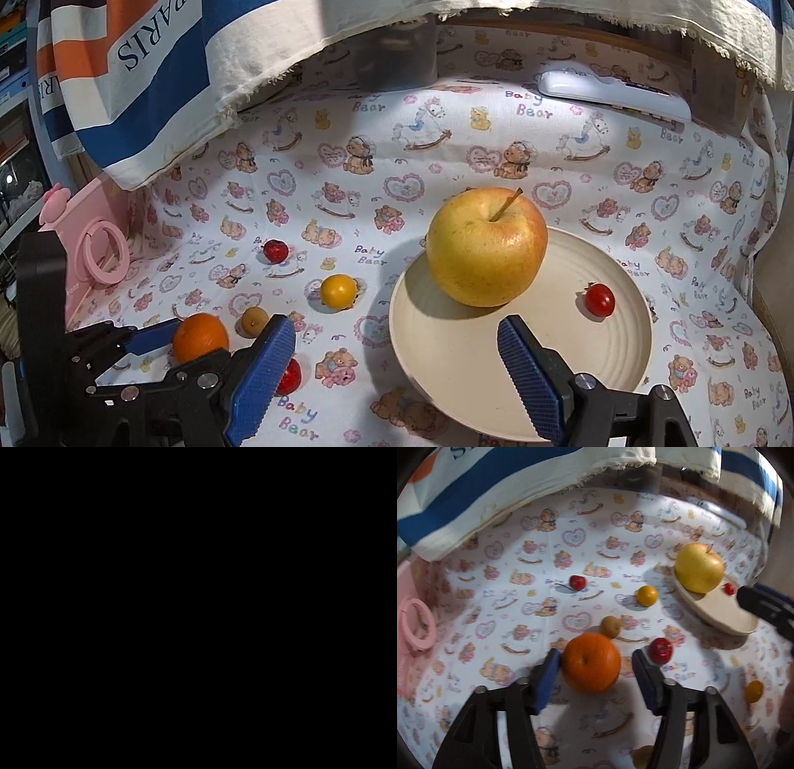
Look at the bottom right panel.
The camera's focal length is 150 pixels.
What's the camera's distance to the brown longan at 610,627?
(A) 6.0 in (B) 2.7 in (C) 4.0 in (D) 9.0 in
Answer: A
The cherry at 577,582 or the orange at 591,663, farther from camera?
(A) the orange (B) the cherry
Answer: B
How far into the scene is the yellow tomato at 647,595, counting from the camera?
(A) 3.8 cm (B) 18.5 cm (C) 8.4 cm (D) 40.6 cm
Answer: B
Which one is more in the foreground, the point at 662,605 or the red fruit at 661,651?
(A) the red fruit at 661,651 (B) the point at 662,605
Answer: A
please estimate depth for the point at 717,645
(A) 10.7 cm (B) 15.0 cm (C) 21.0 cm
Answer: B
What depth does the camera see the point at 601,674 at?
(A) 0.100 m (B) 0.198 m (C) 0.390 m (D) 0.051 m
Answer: A
